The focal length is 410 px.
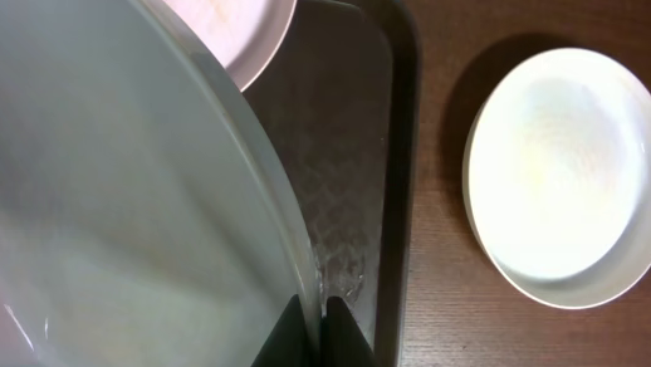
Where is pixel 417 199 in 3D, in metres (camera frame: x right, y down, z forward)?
(0.064, 0.011, 0.284)

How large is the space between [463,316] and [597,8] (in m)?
0.27

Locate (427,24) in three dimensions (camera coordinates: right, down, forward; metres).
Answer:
(0.073, -0.114, 0.287)

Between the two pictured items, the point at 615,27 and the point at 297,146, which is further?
the point at 615,27

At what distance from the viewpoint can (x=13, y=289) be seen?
0.457ft

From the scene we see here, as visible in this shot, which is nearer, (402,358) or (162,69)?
(162,69)

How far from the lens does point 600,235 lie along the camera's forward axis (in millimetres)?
324

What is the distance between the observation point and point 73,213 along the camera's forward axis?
122 mm

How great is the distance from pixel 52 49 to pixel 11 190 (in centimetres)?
5.3

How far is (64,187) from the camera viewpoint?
0.391 feet

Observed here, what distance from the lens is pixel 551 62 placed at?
0.29 metres

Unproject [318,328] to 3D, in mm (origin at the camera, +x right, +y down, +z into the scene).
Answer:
(-1, 28, 80)

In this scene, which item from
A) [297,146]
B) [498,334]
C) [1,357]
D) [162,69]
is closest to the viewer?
[162,69]

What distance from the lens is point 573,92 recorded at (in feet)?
1.03

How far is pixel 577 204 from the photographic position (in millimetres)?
318

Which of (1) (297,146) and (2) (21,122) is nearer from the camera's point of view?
(2) (21,122)

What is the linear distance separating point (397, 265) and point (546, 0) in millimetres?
238

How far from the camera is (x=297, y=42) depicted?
10.13 inches

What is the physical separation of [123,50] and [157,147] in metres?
0.02

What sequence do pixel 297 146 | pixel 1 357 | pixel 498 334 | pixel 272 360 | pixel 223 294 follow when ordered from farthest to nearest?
pixel 498 334 → pixel 297 146 → pixel 1 357 → pixel 223 294 → pixel 272 360

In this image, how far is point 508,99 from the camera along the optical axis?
0.29 m

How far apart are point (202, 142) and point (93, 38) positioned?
1.48 inches
